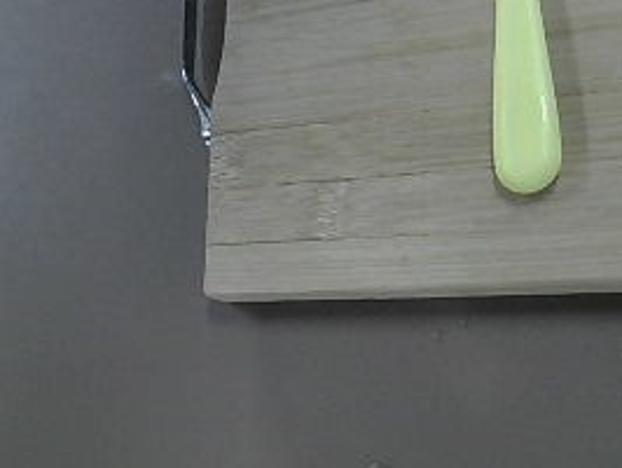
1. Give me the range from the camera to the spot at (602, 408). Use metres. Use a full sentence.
The spot at (602, 408) lies at roughly 0.37 metres from the camera.
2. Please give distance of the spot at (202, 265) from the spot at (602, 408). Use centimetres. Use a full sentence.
A straight line from the spot at (202, 265) to the spot at (602, 408) would be 17 centimetres long.
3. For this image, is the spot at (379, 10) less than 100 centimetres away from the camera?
yes
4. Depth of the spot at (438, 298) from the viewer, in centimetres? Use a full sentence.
The z-distance from the camera to the spot at (438, 298) is 40 centimetres.
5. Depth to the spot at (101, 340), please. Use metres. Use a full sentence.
The z-distance from the camera to the spot at (101, 340) is 0.46 metres.
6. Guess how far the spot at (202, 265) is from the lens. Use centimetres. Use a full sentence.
The distance between the lens and the spot at (202, 265) is 44 centimetres.
